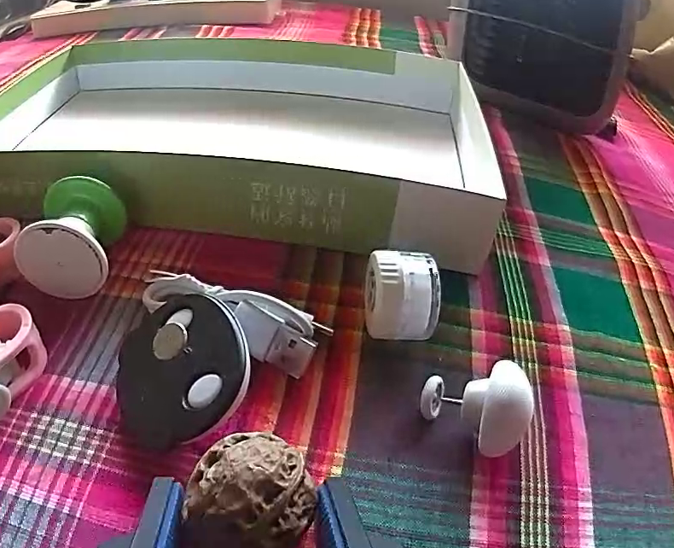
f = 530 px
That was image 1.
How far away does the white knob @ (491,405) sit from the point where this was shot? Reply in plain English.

The white knob @ (491,405) appears at a camera distance of 12.8 centimetres.

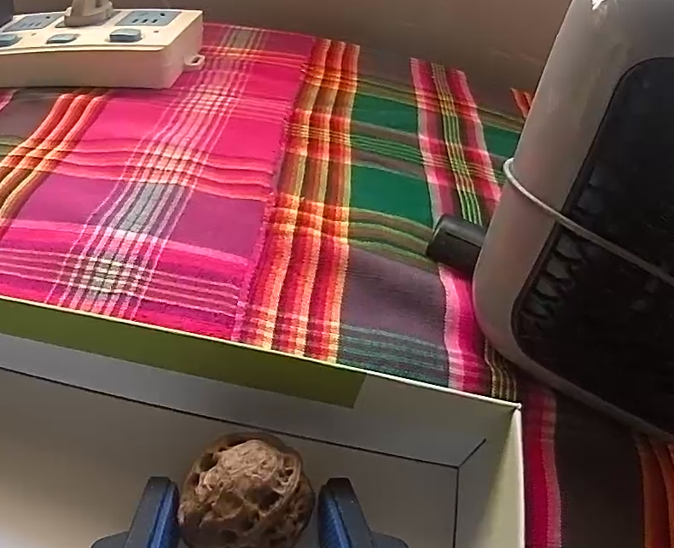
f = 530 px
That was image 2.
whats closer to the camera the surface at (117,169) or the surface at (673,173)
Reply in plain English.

Of the surface at (117,169) and the surface at (673,173), the lower depth value goes to the surface at (673,173).

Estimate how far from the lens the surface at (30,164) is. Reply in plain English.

Measured from the camera, the surface at (30,164) is 20.4 centimetres away.

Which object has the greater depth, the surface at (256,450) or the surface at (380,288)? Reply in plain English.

When the surface at (256,450) and the surface at (380,288) are compared by camera distance, the farther is the surface at (380,288).

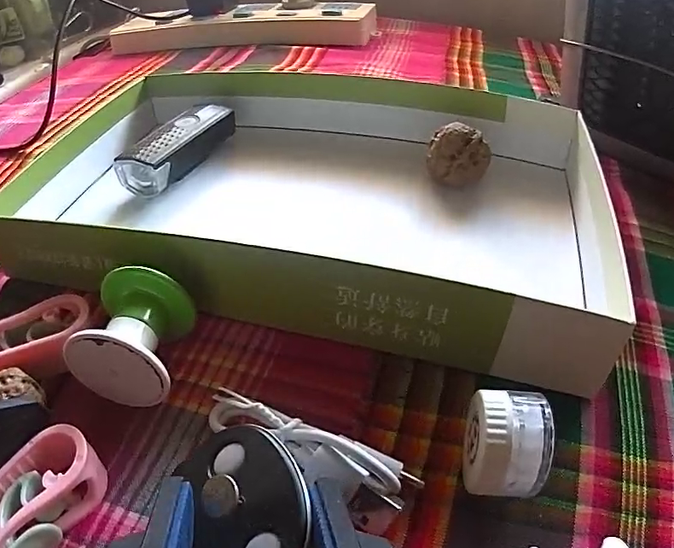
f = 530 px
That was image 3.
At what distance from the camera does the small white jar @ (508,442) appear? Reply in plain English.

From the lens, the small white jar @ (508,442) is about 11.4 centimetres away.

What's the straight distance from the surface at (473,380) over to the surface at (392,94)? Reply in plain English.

Measured in 3D, the distance from the surface at (473,380) to the surface at (392,94) is 15.6 centimetres.

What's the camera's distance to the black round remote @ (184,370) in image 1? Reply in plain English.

The black round remote @ (184,370) in image 1 has a depth from the camera of 12.7 centimetres.

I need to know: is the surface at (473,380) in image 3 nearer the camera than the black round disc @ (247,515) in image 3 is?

no

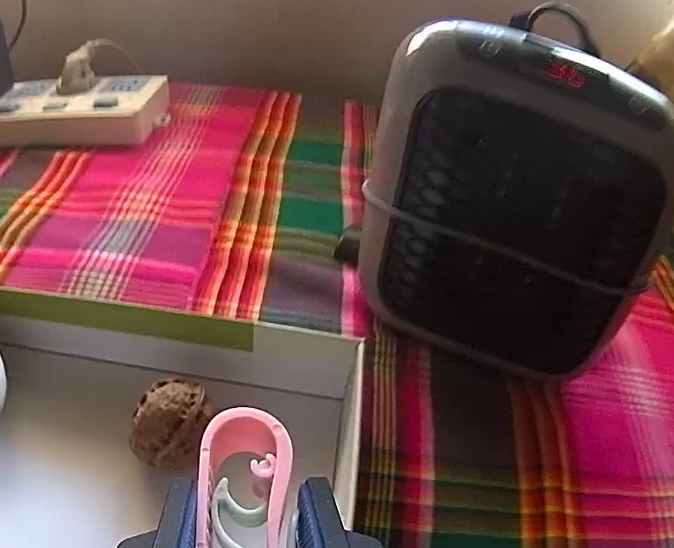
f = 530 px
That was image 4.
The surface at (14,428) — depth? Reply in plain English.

The estimated depth of the surface at (14,428) from the camera is 16.3 centimetres.

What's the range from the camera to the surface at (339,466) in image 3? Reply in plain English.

The surface at (339,466) in image 3 lies at roughly 12.3 centimetres from the camera.

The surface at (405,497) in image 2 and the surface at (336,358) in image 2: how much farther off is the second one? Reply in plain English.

The surface at (336,358) in image 2 sits deeper in the scene than the surface at (405,497) in image 2, by 3.0 centimetres.

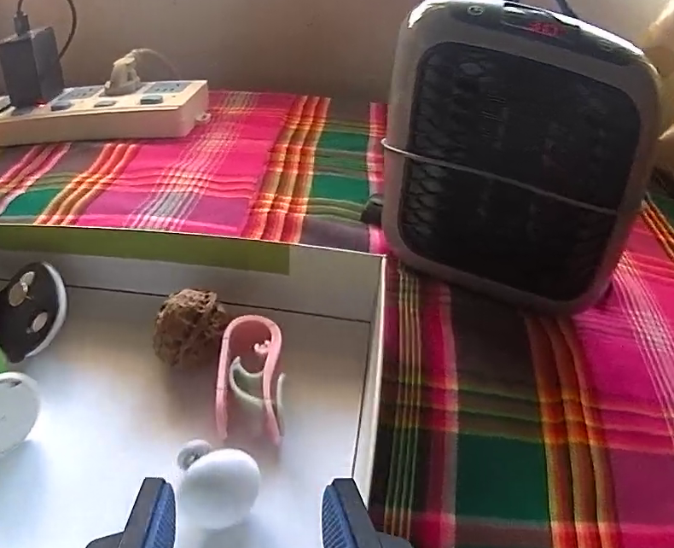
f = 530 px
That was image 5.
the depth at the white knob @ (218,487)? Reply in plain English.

Along the camera's viewing axis, the white knob @ (218,487) is 13.5 centimetres out.

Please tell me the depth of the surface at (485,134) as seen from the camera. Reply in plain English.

In camera coordinates, the surface at (485,134) has a depth of 20.2 centimetres.

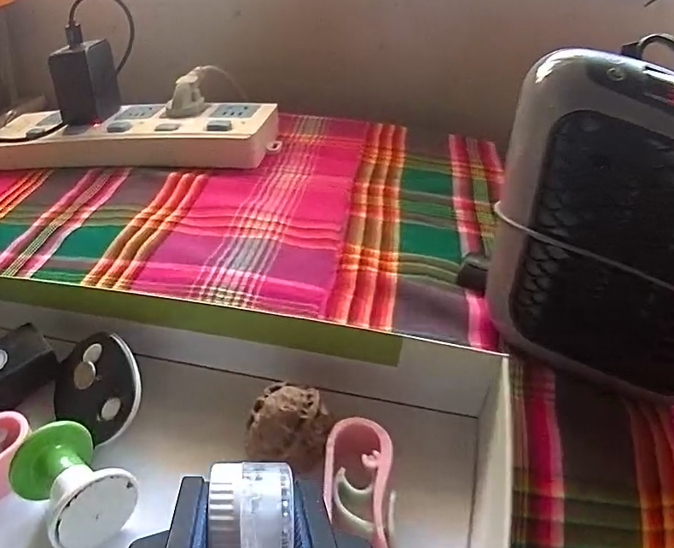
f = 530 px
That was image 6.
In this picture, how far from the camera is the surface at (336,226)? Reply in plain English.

Seen from the camera, the surface at (336,226) lies at a depth of 30.4 centimetres.

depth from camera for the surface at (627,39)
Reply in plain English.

From the viewpoint of this photo, the surface at (627,39) is 38.9 centimetres away.

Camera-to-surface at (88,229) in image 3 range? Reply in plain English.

The camera sees the surface at (88,229) in image 3 at a depth of 16.3 centimetres.

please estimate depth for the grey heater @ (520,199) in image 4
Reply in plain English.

Seen from the camera, the grey heater @ (520,199) in image 4 lies at a depth of 17.2 centimetres.

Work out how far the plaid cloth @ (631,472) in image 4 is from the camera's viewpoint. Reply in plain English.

The plaid cloth @ (631,472) in image 4 is at a depth of 19.4 centimetres.

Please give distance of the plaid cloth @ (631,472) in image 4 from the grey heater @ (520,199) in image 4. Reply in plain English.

The actual distance between the plaid cloth @ (631,472) in image 4 and the grey heater @ (520,199) in image 4 is close to 12.9 centimetres.

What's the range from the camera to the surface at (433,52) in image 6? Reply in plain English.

Judging by eye, the surface at (433,52) in image 6 is 45.2 centimetres from the camera.

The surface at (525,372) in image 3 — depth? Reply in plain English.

Relative to the camera, the surface at (525,372) in image 3 sits at a depth of 15.1 centimetres.

